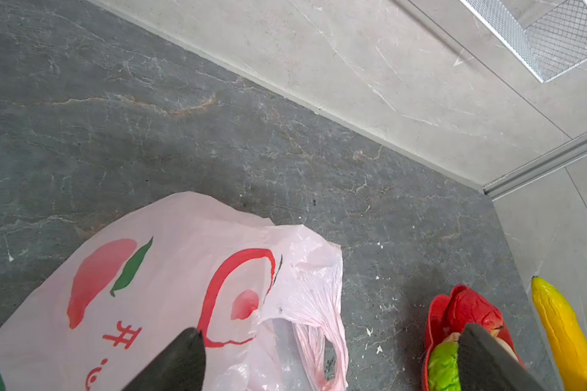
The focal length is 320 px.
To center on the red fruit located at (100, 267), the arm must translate left.
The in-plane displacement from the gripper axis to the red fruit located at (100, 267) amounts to 14.6 centimetres left and 6.0 centimetres down.
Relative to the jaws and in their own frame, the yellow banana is 24.2 centimetres right, 21.7 centimetres down and 14.0 centimetres forward.
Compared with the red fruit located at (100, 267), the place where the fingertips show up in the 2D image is lower.
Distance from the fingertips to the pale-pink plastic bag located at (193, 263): 13.7 centimetres.
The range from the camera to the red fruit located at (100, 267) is 20.6 centimetres.
